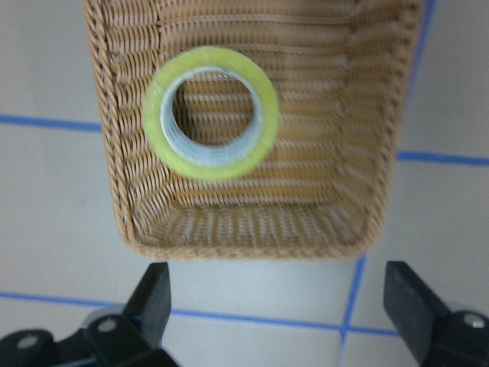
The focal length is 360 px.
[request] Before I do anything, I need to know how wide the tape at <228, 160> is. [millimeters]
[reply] Approx. 110 millimeters.
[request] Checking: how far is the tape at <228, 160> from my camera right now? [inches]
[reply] Approx. 12.2 inches.
